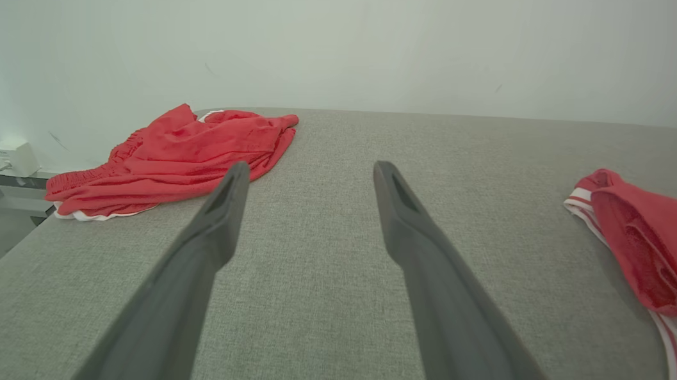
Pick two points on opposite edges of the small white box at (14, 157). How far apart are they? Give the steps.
True span ≈ 11.1 cm
Edge pixels: (9, 136), (19, 176)
Span in the image = √((19 − 9)² + (176 − 136)²) = 41 px
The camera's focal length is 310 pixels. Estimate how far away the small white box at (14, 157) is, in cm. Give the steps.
Depth = focal length × true span / span in the image = 310 × 11.1 / 41 = 83.9 cm
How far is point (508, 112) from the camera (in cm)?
60.3
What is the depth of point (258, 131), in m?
0.33
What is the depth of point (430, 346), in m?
0.07
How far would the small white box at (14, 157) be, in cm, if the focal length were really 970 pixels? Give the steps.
Depth = focal length × true span / span in the image = 970 × 11.1 / 41 = 262.6 cm
